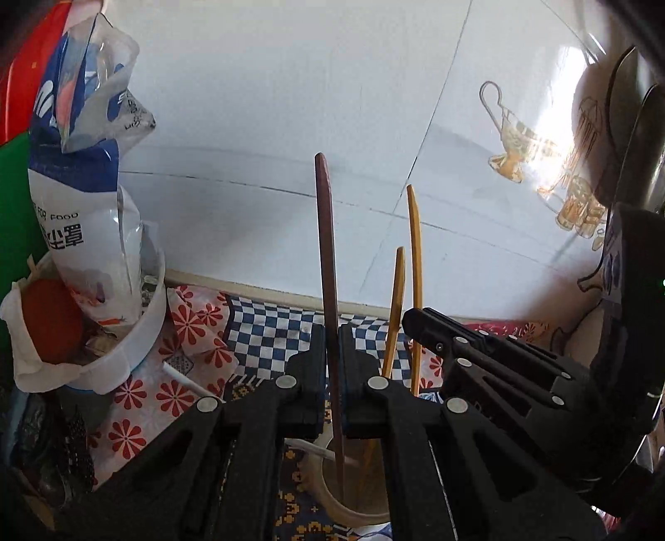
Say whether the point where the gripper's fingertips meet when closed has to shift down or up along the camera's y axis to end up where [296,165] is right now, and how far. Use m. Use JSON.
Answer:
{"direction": "up", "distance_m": 0.123}

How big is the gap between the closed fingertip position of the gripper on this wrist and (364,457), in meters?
0.118

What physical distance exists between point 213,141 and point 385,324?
0.928 feet

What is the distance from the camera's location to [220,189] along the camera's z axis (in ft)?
0.707

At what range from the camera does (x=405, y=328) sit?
0.158 meters

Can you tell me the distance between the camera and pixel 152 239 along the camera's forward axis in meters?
0.205

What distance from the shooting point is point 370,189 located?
0.724ft

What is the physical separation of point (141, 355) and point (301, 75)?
0.873 ft

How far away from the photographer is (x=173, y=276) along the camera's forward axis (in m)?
0.273

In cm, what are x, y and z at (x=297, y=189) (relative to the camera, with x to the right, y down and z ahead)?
(-3.2, -7.0, 22.0)

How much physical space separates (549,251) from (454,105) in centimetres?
25.6

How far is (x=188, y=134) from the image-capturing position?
6.94 inches

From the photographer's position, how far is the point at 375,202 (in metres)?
0.229

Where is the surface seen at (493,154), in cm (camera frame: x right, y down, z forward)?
(15.2, -10.8, 19.1)

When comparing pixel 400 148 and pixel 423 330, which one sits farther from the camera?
pixel 400 148

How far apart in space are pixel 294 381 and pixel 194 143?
212 mm

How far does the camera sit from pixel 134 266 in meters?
0.145

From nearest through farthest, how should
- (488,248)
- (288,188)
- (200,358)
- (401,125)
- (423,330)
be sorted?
(423,330) → (401,125) → (288,188) → (200,358) → (488,248)

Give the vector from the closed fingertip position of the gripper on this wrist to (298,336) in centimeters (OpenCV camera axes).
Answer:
(-4.2, 5.0, 17.4)

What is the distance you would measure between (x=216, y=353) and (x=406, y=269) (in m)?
0.231

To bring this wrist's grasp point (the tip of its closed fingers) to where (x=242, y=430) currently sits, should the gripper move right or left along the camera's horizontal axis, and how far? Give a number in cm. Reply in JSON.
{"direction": "left", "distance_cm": 2.4}

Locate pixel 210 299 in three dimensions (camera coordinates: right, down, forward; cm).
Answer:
(-15.3, 4.0, 29.1)

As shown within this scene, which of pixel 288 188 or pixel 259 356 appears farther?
pixel 259 356

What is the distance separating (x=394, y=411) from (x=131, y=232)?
0.598 ft

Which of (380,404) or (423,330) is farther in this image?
(423,330)

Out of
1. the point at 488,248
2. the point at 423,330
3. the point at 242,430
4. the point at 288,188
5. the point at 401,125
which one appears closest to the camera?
the point at 242,430

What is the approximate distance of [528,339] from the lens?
0.388 m
